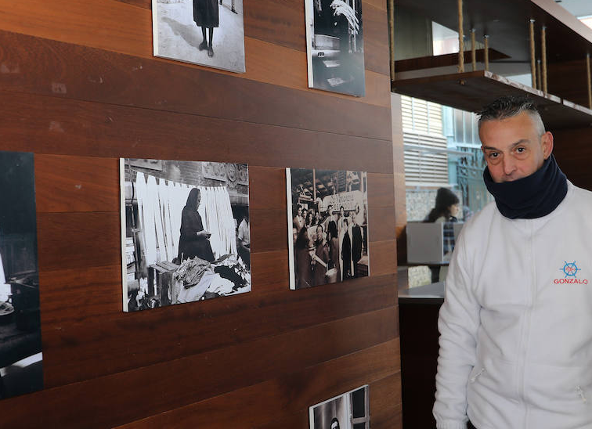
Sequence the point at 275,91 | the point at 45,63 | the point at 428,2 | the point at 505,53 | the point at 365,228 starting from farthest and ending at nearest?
1. the point at 505,53
2. the point at 428,2
3. the point at 365,228
4. the point at 275,91
5. the point at 45,63

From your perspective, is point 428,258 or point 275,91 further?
point 428,258

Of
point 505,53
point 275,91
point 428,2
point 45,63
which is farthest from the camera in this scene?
point 505,53

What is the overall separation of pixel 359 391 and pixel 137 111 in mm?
1212

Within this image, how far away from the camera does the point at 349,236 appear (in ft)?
7.72

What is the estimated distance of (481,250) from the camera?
234 centimetres

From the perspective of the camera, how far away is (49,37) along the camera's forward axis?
1439mm

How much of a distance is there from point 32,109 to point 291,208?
2.75 ft

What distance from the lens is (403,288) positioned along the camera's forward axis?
156 inches

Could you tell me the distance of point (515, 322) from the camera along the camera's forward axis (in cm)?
220

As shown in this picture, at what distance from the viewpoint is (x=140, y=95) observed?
5.34 ft

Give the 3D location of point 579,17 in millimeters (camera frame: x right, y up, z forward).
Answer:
(2373, 1646, 6187)

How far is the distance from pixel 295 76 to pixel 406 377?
6.08 feet

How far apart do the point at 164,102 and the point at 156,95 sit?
26 millimetres

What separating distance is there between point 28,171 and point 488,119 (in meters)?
1.40

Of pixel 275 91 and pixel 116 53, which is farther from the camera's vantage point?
pixel 275 91

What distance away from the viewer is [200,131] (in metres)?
1.78

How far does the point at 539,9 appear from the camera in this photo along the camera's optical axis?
4.31 m

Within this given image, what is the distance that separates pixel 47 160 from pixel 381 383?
1500 mm

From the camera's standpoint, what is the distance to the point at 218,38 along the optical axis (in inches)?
71.8

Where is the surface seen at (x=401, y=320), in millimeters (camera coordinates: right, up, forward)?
(496, -498, 3516)

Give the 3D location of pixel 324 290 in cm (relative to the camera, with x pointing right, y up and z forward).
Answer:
(9, -22, 223)

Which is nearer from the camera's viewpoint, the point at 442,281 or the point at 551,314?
the point at 551,314
